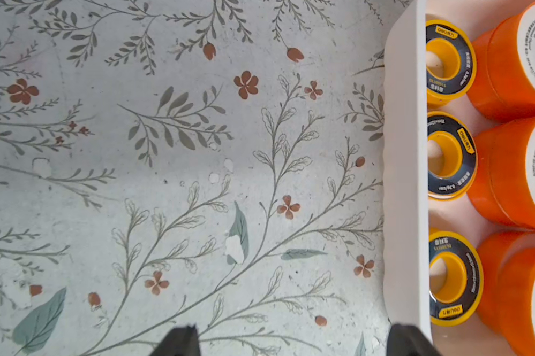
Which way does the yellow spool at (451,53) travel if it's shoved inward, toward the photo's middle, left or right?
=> left
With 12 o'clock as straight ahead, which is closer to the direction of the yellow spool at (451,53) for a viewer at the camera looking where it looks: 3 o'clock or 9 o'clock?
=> 3 o'clock
